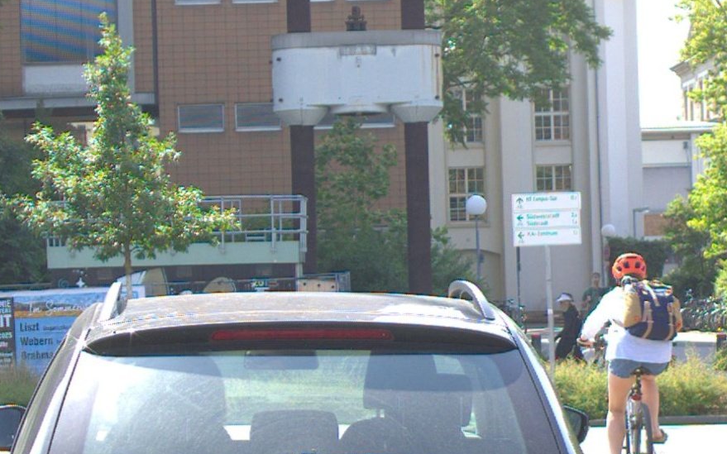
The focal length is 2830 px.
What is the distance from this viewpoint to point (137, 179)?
1675 inches

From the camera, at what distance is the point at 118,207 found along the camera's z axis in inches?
1706

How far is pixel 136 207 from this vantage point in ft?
139

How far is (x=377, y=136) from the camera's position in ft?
228

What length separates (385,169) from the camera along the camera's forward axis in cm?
6915

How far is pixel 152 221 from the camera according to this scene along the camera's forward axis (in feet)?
138

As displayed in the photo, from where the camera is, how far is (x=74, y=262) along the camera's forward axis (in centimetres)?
5334
